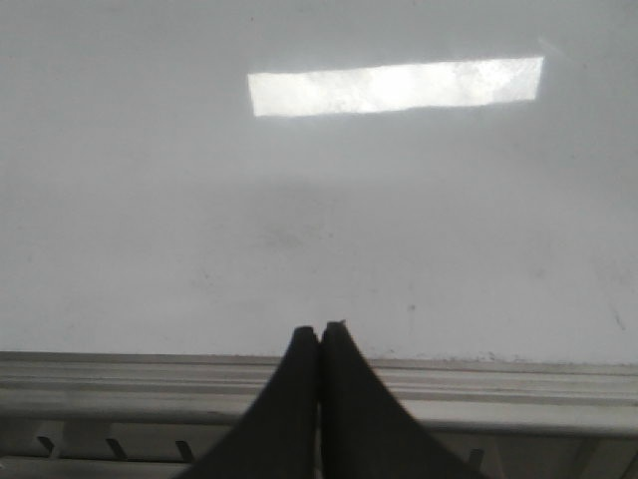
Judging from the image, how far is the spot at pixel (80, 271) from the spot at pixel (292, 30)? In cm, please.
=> Around 14.3 centimeters.
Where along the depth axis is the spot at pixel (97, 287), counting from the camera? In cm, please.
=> Around 20.8 centimeters.
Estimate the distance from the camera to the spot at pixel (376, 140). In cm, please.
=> Around 22.0 centimeters.
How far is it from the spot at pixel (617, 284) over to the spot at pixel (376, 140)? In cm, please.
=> Around 11.8 centimeters.
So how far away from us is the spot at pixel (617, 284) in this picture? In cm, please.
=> Around 20.4 centimeters.
